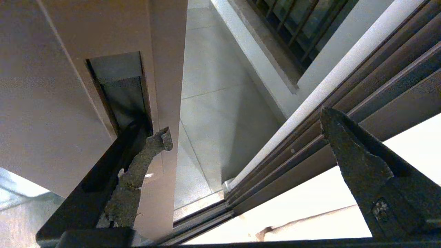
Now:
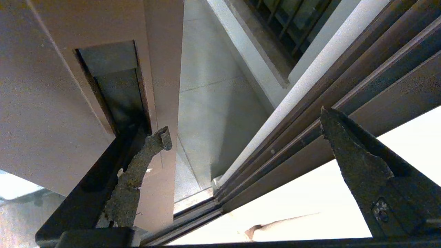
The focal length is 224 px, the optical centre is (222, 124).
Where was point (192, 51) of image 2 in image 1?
[202, 58]
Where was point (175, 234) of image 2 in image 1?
[187, 236]
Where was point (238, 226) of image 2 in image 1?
[249, 229]
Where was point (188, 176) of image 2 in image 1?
[199, 178]
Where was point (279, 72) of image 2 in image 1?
[288, 78]
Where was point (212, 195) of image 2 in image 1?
[223, 197]
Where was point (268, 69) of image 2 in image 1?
[277, 75]
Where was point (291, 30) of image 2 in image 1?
[299, 38]
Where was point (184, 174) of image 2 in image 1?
[195, 177]
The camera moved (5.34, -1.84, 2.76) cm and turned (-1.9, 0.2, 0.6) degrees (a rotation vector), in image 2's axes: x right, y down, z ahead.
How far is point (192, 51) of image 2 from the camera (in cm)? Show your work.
Same point in image 1: (202, 58)
Lens distortion: small
Corrected for the turn = (202, 58) rotated by (1.9, -0.2, -0.6) degrees = (200, 50)
Parallax in x = 200 − 192 = 8 px, too small to triangulate
Depth by eye ≈ 142.5 cm
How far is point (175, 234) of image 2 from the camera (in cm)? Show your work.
Same point in image 1: (187, 236)
Lens distortion: small
Corrected for the turn = (187, 236) rotated by (1.9, -0.2, -0.6) degrees = (188, 227)
Parallax in x = 188 − 175 = 13 px
Pixels from centre = 188 − 222 = -34 px
Depth = (focal length × move right − pixels from centre × move ahead) / parallax = (224 × 5.34 − (-34) × 2.76) / 13 = (1196.16 − (-93.84)) / 13 = 1290 / 13 = 99.2 cm
